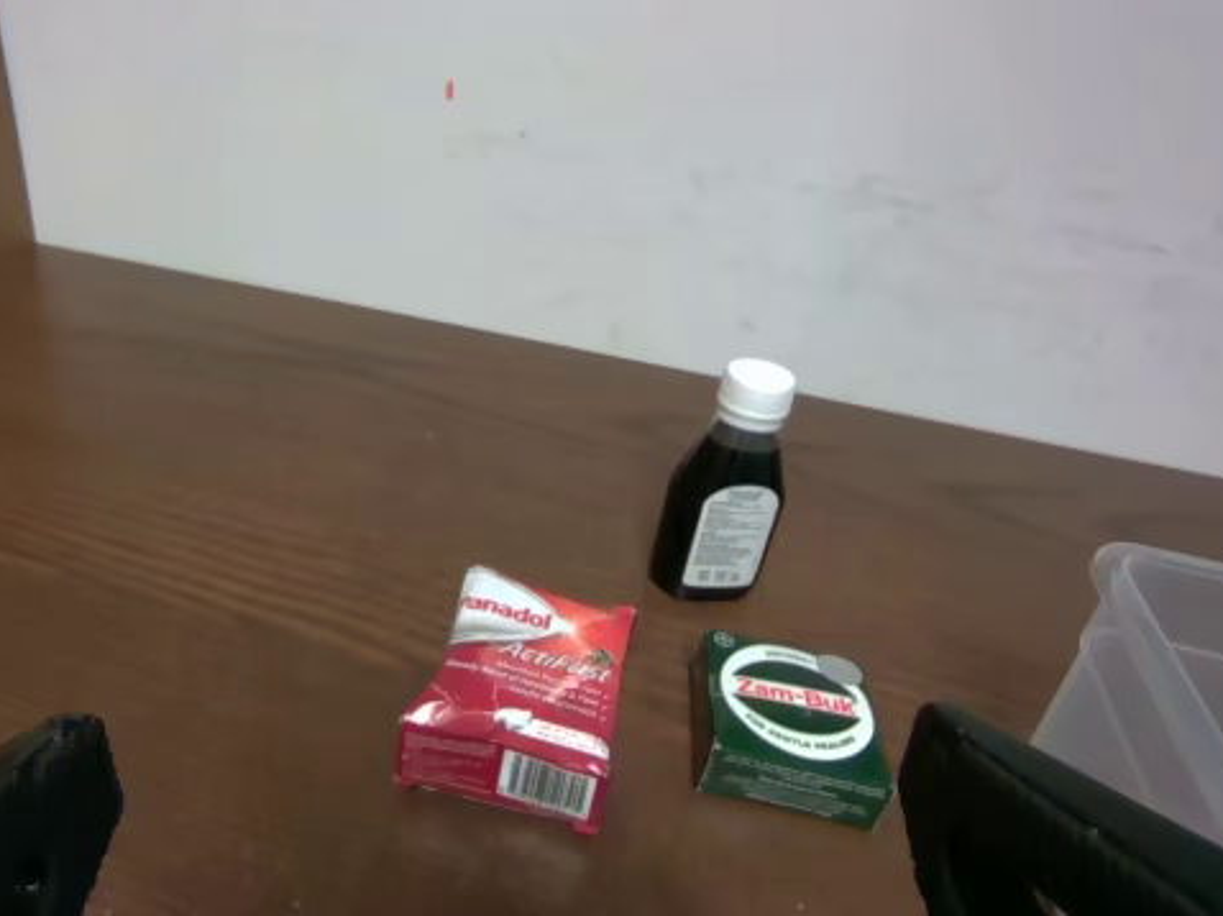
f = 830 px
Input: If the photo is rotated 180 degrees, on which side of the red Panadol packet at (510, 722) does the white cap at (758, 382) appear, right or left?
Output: Left.
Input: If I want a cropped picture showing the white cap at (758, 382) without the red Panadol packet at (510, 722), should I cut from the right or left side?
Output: Left.
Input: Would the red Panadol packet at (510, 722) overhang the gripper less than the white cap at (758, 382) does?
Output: No.
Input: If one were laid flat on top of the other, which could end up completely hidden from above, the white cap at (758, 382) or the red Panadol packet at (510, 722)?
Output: The white cap.
